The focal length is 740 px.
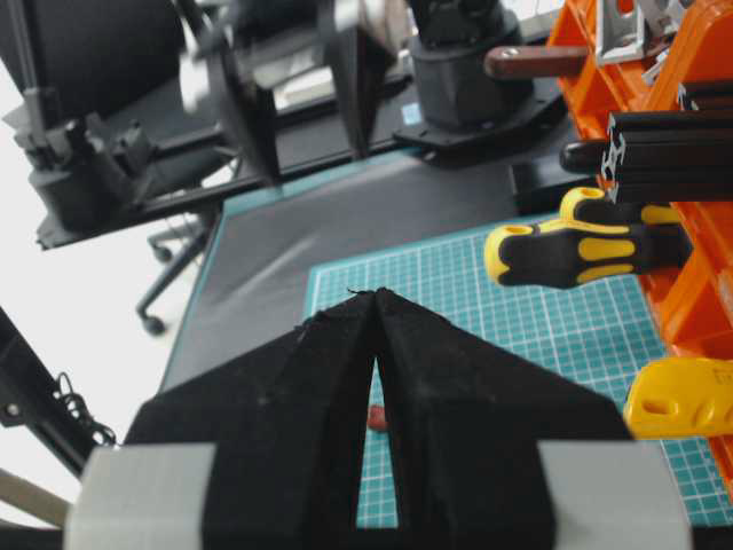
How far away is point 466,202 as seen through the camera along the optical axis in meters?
0.68

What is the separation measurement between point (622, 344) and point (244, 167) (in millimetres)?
521

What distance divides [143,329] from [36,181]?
1.09 meters

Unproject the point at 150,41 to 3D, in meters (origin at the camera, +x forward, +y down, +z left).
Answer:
(1.767, -0.580, 0.504)

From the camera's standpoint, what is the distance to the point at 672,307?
0.988 feet

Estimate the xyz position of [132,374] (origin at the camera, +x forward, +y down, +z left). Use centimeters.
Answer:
(174.9, 20.7, 54.2)

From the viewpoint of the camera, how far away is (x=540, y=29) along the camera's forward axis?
0.91m

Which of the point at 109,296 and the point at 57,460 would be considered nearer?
the point at 57,460

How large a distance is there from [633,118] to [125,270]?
2023mm

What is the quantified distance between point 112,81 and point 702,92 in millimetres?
1733

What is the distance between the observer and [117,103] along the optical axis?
1779mm

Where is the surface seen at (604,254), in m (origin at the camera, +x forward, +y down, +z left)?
(0.318, -0.013, -0.103)

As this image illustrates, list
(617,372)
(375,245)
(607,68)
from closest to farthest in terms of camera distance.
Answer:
(607,68) < (617,372) < (375,245)

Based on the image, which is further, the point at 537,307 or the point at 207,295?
the point at 207,295

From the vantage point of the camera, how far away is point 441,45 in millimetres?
716

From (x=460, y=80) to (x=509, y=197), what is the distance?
0.13 meters

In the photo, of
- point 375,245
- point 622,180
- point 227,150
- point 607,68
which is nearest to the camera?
point 622,180

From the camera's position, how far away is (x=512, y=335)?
53.3cm

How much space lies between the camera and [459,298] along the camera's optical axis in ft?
1.91

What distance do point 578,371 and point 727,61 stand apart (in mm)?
297

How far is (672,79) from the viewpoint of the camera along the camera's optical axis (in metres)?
0.23

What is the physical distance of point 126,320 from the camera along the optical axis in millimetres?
1914

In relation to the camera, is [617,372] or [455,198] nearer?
[617,372]
